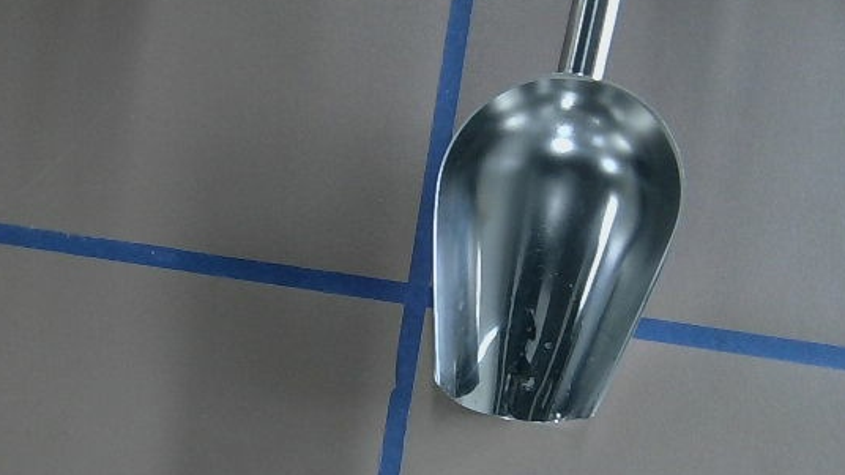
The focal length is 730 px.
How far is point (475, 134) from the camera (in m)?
0.29
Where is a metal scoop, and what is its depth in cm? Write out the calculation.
Position in the image: (560, 194)
Endpoints: (443, 164), (680, 179)
Apparent span = sqrt((680 - 443)^2 + (179 - 164)^2) = 237 px
Real span ≈ 9.3 cm
Distance from the camera = focal length * real span / apparent span = 730 * 9.3 / 237 = 28.6 cm
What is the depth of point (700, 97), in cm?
32.6
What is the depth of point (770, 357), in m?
0.32
